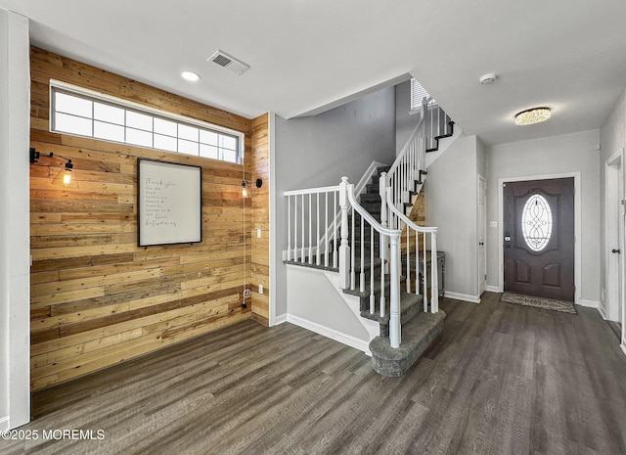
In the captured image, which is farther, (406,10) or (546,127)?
(546,127)

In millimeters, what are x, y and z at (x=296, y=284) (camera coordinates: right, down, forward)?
(-213, 749, 3555)

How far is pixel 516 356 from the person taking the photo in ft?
8.78

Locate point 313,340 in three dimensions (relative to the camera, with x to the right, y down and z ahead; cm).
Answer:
(1, 129, 309)

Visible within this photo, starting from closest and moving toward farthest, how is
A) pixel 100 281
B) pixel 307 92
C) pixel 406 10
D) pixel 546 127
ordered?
pixel 406 10 → pixel 100 281 → pixel 307 92 → pixel 546 127

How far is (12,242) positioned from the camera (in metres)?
1.80

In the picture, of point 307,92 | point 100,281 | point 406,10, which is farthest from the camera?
point 307,92

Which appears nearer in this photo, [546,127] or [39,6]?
[39,6]

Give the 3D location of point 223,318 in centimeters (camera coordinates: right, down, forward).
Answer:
(-114, 116, 344)

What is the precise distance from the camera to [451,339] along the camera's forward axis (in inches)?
121

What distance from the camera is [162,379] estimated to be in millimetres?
2355

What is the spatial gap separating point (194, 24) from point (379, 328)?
118 inches

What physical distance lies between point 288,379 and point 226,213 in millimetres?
2068

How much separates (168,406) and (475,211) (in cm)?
471

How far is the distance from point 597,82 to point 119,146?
4749 mm

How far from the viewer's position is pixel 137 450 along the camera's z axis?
5.33 ft

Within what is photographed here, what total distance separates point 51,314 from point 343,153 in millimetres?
4136

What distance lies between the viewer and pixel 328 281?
3.16m

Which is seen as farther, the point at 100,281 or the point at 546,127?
the point at 546,127

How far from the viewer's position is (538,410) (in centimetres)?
192

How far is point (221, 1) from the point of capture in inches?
68.4

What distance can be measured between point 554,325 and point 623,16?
3.26 m

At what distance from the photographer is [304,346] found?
2.93m
